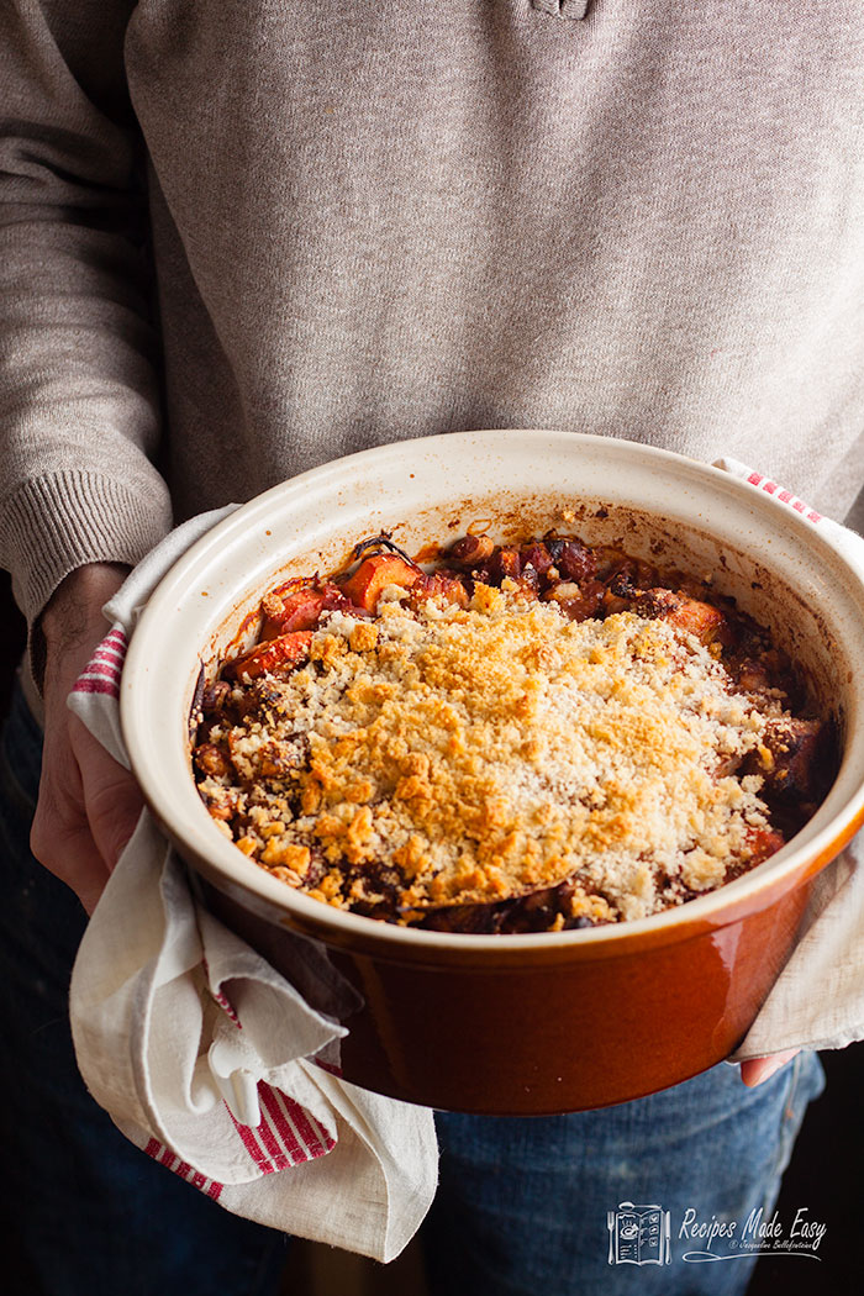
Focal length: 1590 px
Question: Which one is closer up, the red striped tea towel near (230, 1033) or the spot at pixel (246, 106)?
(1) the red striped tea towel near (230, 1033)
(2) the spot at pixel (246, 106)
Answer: (1) the red striped tea towel near (230, 1033)

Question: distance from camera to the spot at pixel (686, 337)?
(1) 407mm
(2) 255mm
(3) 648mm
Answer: (3) 648mm

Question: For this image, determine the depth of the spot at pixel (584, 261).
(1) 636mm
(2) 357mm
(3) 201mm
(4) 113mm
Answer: (1) 636mm

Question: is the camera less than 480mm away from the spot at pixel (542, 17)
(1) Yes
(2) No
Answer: (2) No

